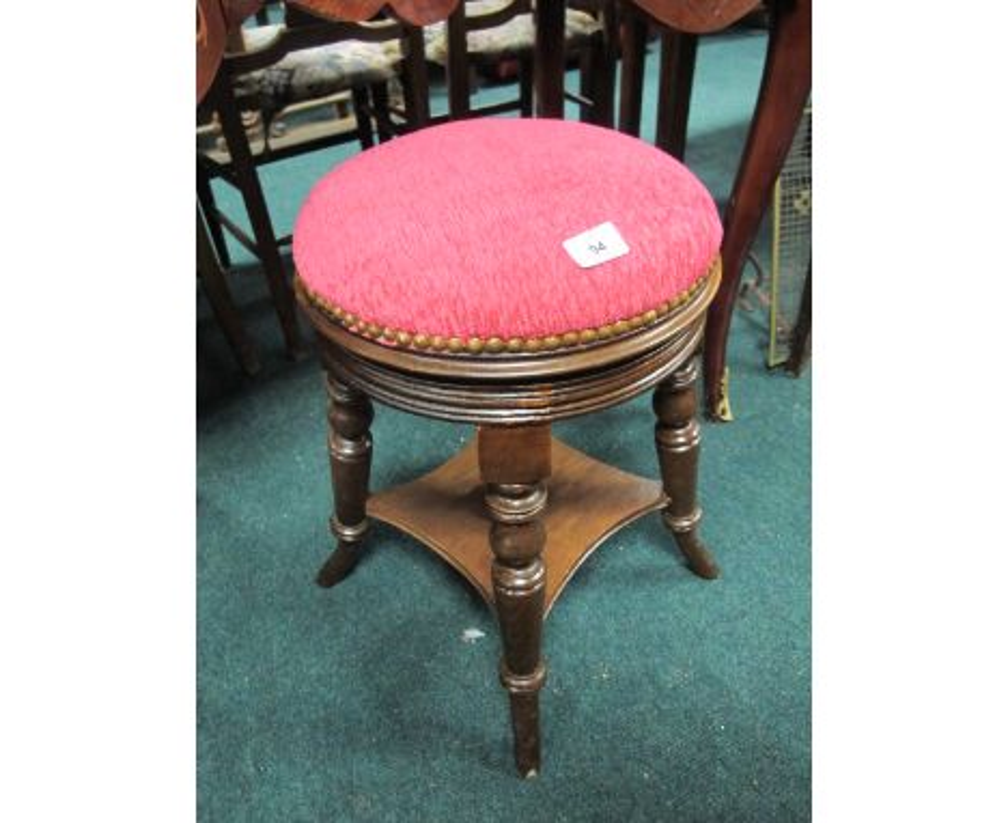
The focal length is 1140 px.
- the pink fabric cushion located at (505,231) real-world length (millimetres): 341
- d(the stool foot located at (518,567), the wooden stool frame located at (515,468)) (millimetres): 111
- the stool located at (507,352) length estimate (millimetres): 537
